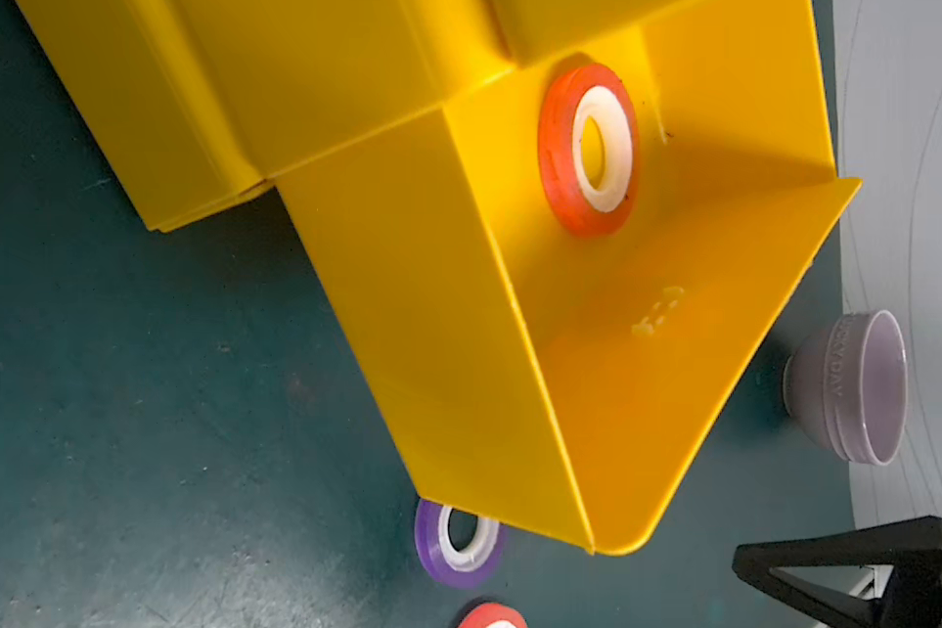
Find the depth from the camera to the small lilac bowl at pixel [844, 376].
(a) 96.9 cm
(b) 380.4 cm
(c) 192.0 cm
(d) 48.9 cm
(d) 48.9 cm
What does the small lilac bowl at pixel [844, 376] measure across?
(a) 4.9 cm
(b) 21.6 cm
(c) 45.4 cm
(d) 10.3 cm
(d) 10.3 cm
